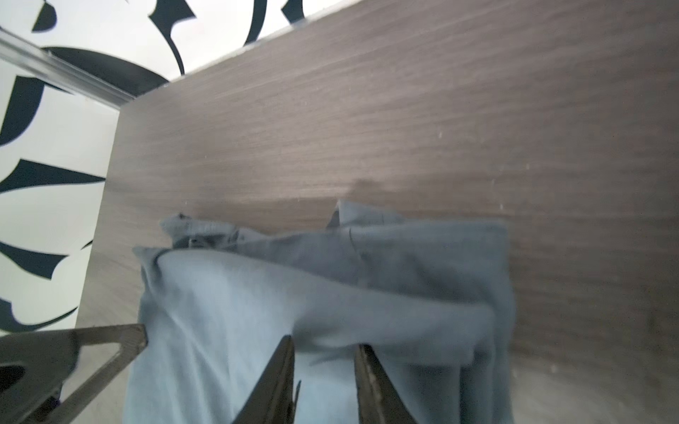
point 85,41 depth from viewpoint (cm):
33.4
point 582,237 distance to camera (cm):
10.1
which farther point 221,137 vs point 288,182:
point 221,137
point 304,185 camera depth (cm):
18.4
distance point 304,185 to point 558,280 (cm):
15.1
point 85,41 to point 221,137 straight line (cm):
28.4
